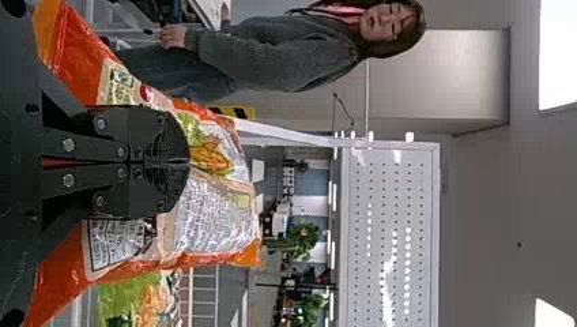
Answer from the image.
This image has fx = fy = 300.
Prompt: Which is the more faraway one, the spot at pixel x=466, y=214 or the spot at pixel x=387, y=116? Format: JSON
Response: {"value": "spot at pixel x=466, y=214"}

Prompt: Give me the range from the camera to the spot at pixel x=478, y=147. Measure in metres. Format: JSON
Response: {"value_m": 2.52}

Prompt: what depth is the spot at pixel x=448, y=271 at
Measure in metres. Format: JSON
Response: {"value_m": 2.96}

Prompt: Which is further off, the spot at pixel x=387, y=173 or the spot at pixel x=517, y=225? Format: JSON
Response: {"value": "spot at pixel x=517, y=225"}

Prompt: Distance of the spot at pixel x=374, y=237 from the lens, in metres? Format: JSON
Response: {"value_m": 0.58}

